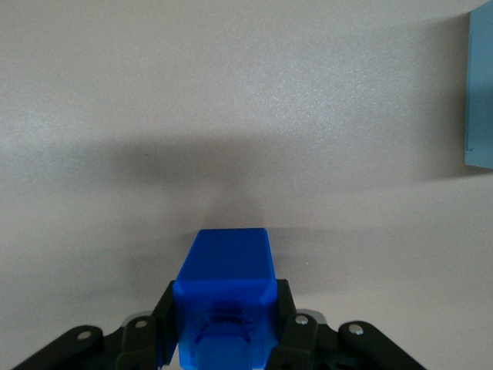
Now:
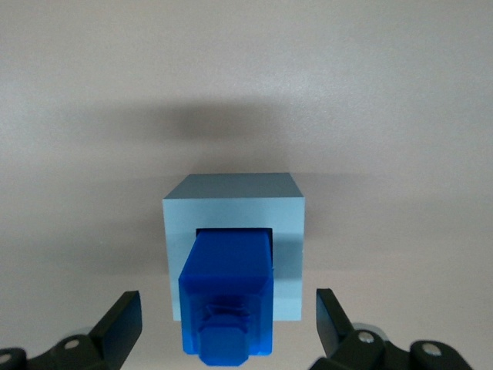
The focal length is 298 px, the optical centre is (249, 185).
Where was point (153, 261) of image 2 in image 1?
[399, 168]
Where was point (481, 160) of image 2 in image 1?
out of view
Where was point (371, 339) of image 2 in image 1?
on the gripper
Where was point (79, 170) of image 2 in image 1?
[298, 27]
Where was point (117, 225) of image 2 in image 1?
[349, 113]
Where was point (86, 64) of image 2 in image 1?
out of view
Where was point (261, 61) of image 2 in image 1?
out of view
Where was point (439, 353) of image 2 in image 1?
on the gripper
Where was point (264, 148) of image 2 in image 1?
out of view
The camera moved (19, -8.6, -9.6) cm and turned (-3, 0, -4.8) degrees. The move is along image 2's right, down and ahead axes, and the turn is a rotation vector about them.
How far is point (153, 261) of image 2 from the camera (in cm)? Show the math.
In image 1: (399, 168)
Lens distortion: small
Corrected for the turn = (399, 168) rotated by (3, 0, 4.8) degrees = (401, 165)
Disparity in x = 401 − 153 = 248 px
Pixels from centre = 401 − 249 = 152 px
Depth = (focal length × move right − pixels from centre × move ahead) ÷ disparity = (298 × 19 − 152 × (-9.6)) ÷ 248 = (5662 − (-1459.2)) ÷ 248 = 7121.2 ÷ 248 = 28.7 cm
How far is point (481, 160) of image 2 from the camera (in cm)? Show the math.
In image 1: out of view, so can't triangulate
Depth by eye ≈ 26.1 cm
